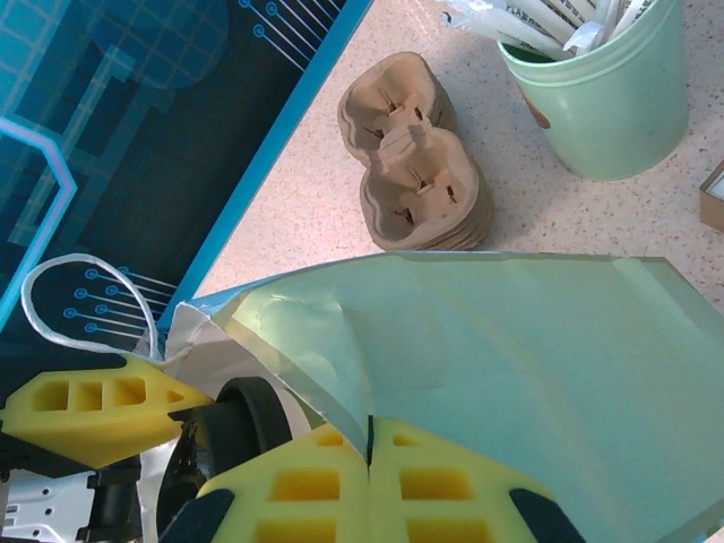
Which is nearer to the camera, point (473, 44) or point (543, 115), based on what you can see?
point (543, 115)

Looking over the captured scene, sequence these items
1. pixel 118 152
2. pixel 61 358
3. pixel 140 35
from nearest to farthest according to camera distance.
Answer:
pixel 61 358, pixel 140 35, pixel 118 152

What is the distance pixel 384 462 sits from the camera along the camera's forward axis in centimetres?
7.0

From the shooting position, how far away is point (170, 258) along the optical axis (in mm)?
745

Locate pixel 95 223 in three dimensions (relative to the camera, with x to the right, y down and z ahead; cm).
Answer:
(-39.4, -7.8, 64.6)

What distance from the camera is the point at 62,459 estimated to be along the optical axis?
0.518 ft

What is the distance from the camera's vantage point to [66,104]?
1.831ft

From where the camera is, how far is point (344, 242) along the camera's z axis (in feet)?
1.798

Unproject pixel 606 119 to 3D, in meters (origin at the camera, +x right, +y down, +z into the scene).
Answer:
(0.169, -0.109, 0.305)

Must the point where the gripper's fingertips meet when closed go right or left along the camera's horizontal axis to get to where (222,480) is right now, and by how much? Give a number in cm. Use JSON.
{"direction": "left", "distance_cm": 2.3}

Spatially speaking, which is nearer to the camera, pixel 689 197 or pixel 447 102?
pixel 689 197

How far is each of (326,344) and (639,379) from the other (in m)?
0.144

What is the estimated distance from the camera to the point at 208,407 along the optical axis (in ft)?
0.492

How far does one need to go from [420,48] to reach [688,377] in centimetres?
51.0

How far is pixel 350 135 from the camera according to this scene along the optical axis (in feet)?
1.478

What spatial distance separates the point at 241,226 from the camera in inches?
27.30

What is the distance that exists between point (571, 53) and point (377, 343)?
0.895 feet

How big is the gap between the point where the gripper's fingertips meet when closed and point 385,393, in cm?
1.9

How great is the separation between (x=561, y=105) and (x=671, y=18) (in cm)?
7.1

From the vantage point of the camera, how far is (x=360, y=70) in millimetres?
627

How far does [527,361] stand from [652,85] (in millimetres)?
244

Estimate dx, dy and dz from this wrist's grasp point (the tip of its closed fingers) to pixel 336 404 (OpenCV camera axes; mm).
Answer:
(-7, -9, -4)

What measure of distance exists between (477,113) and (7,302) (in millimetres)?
684

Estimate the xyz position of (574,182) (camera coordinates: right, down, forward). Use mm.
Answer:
(190, -84, 397)

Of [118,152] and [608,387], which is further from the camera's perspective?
[118,152]

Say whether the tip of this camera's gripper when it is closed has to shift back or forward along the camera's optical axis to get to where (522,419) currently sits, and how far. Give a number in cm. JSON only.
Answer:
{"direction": "forward", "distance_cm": 3.7}

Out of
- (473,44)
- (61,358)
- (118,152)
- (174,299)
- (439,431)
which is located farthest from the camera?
(174,299)
